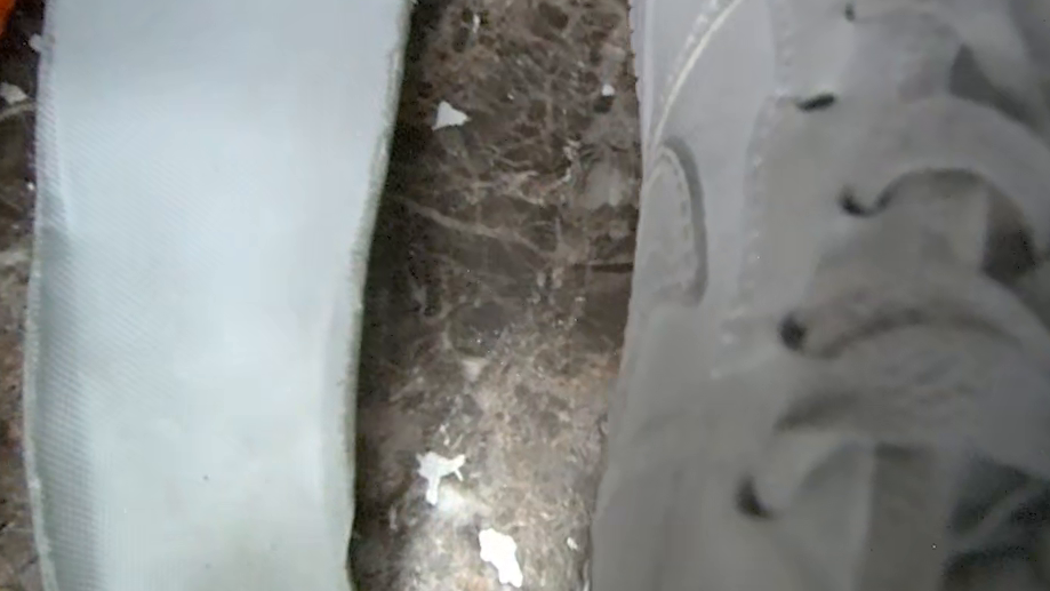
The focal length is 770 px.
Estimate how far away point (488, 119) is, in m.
0.18
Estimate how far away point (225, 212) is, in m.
0.17
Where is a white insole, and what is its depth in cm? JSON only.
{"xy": [217, 237], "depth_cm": 16.7}
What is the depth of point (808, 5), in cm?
8.8
